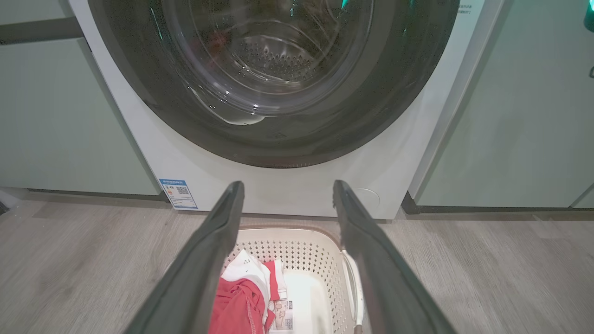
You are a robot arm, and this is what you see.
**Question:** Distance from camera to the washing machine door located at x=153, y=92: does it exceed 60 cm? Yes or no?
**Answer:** no

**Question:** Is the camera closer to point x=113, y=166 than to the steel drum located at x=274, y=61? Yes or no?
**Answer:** no

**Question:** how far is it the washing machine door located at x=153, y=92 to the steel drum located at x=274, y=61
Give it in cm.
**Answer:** roughly 20.5 cm

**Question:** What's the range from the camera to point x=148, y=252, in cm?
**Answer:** roughly 56.9 cm

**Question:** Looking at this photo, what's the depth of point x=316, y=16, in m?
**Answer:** roughly 0.332 m

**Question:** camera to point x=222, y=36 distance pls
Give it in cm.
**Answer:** roughly 36.4 cm

